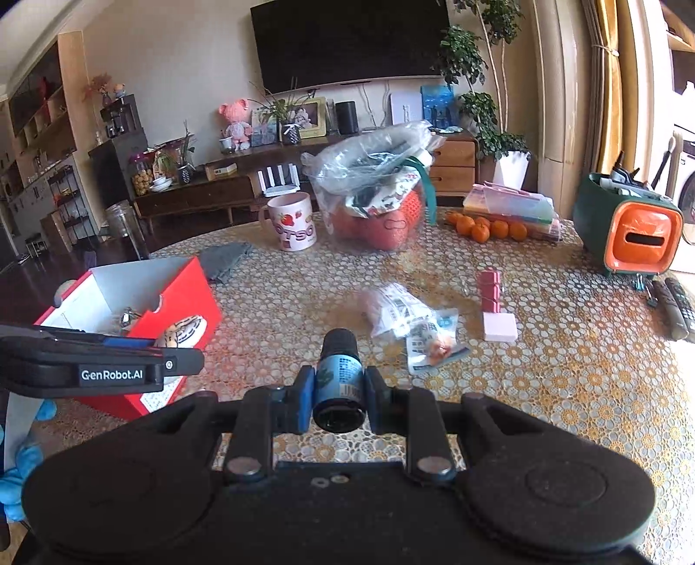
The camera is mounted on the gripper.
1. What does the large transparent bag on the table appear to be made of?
Clear plastic
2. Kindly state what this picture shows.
The picture shows a robotic or hand-held gripper grasping a small bottle over a cluttered table in a living room.
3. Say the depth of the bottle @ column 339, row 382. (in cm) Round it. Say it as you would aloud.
twelve centimetres
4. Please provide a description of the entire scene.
A black gripper holds a small dark bottle with a blue label above a round table with an ornate patterned covering. On the table are a red box, a mug with a strawberry design, a clear plastic bag with red contents, several orange fruits and other small items. Behind the table is a living room with a wall-mounted television, a wooden cabinet and green plants.
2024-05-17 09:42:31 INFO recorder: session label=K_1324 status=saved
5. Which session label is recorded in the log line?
K_1324
